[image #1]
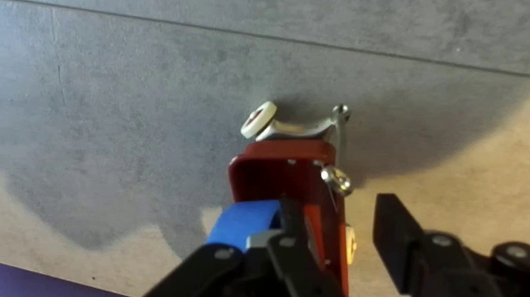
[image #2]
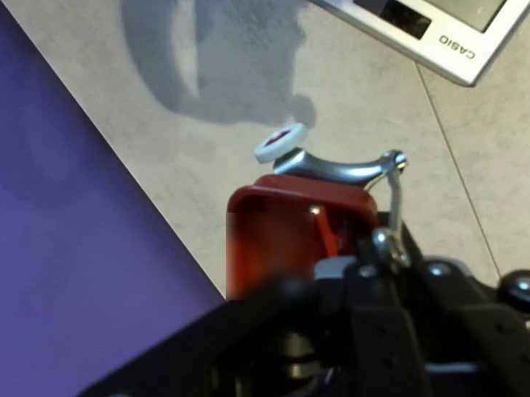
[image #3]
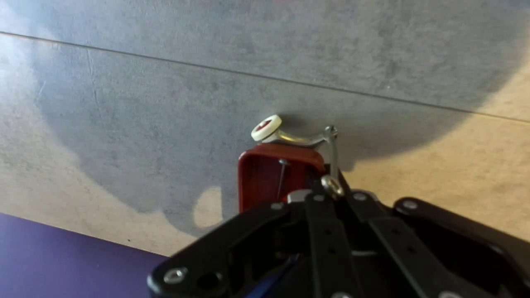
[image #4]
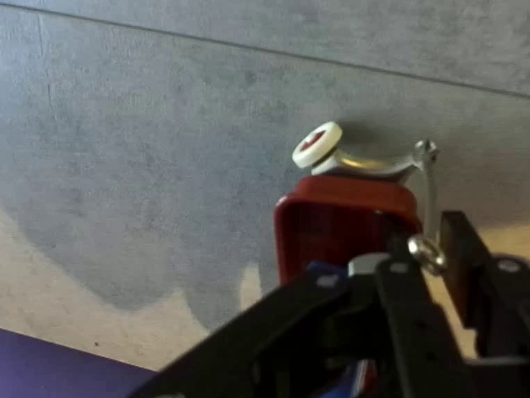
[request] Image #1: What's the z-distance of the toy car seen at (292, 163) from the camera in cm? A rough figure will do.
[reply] 18 cm, roughly.
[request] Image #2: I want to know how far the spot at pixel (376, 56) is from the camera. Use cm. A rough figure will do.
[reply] Maybe 28 cm.
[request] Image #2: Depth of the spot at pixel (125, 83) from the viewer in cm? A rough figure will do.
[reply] Its depth is about 34 cm.
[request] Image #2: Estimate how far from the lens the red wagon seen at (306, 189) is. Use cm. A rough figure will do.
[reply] Its depth is about 15 cm.
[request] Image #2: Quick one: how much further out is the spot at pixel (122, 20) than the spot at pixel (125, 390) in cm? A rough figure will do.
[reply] About 22 cm further away.
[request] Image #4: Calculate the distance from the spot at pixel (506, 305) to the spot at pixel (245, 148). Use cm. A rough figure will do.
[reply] My estimate is 13 cm.
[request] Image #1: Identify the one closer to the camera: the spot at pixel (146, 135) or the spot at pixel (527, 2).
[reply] Looks like the spot at pixel (527, 2).
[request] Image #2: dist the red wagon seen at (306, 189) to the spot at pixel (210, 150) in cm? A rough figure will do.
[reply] About 21 cm apart.
